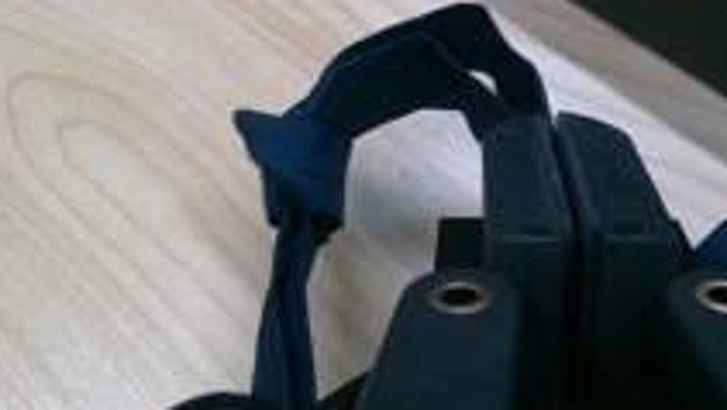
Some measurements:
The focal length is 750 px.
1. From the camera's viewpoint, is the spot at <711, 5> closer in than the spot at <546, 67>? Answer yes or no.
Yes
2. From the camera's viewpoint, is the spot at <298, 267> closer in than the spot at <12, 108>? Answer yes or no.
Yes
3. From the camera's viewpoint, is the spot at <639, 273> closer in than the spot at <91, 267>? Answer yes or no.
Yes
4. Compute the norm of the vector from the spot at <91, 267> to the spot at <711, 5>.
~5.4 in
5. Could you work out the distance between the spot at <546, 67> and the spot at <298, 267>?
About 3.2 in.
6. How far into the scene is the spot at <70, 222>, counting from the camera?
6.7 in, roughly.
